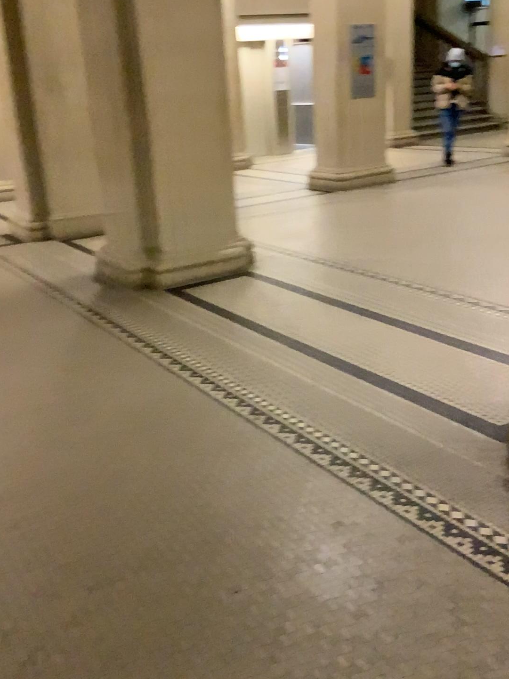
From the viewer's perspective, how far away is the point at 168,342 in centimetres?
462

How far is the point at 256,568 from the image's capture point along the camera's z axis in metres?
2.47

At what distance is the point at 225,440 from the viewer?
11.0 ft

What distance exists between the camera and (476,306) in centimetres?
479

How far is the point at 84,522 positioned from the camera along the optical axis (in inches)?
109

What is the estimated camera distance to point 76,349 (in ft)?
15.0

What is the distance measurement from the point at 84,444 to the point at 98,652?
52.9 inches

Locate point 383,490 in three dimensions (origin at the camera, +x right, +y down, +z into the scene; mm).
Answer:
(488, 567, 2872)

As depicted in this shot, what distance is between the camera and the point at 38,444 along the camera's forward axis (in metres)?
3.40

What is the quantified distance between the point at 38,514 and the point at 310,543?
3.37ft

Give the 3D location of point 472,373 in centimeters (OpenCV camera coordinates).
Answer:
(110, 17, 385)

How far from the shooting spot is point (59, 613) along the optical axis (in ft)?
7.56

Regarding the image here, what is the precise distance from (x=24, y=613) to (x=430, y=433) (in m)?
1.80

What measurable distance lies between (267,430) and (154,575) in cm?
109

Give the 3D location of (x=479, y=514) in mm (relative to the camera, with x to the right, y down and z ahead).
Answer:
(784, 612, 2668)

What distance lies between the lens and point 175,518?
109 inches
